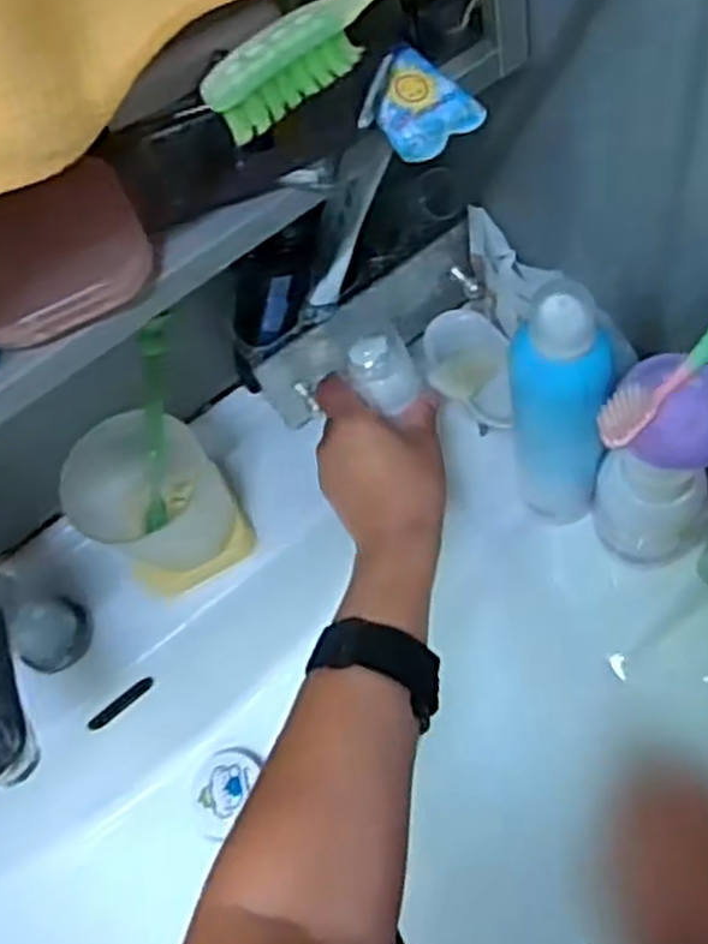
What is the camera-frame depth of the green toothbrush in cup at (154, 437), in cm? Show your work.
Edges: (151, 320), (154, 531)
Real size parallel to the image plane ≈ 13.3 cm
Size in pixels = √((154 - 151)² + (531 - 320)²) = 211 px
Focal length ≈ 870 px
Depth = focal length × real size / size in pixels = 870 × 13.3 / 211 = 54.8 cm
